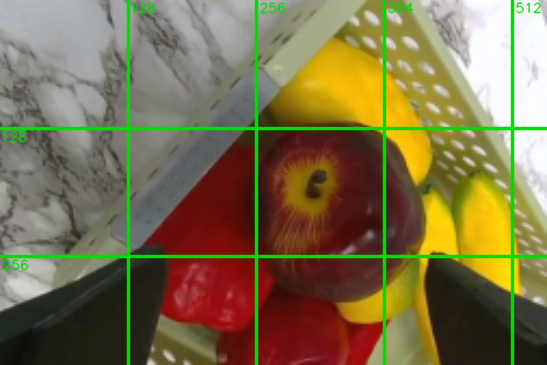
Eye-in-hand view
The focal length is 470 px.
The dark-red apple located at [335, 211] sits 6 inches from the camera.
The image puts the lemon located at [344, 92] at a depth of 8 inches.
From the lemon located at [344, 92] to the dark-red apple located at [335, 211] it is 3 inches.
